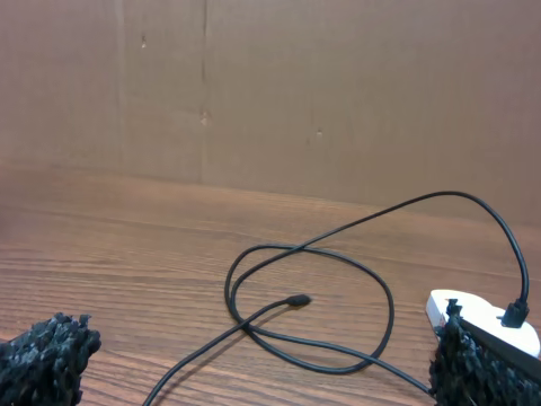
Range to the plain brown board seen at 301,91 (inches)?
22.5 inches.
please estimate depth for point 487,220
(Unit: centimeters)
60.4 centimeters.
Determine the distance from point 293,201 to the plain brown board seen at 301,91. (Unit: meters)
0.176 meters.
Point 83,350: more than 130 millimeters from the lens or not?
No.
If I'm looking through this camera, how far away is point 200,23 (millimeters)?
549 millimeters.
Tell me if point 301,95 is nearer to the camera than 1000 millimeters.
Yes.
